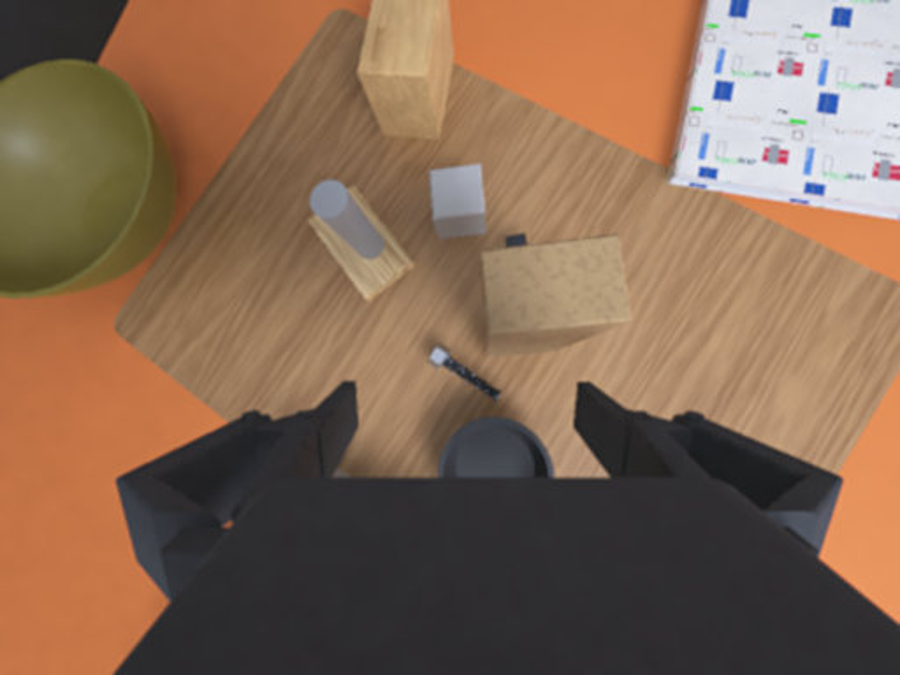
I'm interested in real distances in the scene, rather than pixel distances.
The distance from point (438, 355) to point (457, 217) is 8 centimetres.
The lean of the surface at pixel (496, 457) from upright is 90 degrees.
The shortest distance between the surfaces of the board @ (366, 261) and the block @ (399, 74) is 4 centimetres.
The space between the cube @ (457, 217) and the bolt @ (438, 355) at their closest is 7 centimetres.
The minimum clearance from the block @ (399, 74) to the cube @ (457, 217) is 4 centimetres.
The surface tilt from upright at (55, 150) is 42 degrees.
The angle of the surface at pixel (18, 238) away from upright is 37 degrees.
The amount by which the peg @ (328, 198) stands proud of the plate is 6 centimetres.
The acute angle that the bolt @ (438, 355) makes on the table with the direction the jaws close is 34 degrees.
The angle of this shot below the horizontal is 81 degrees.
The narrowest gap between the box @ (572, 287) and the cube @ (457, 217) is 5 centimetres.
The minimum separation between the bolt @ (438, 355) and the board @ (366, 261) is 5 centimetres.
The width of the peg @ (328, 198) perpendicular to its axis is 2 centimetres.
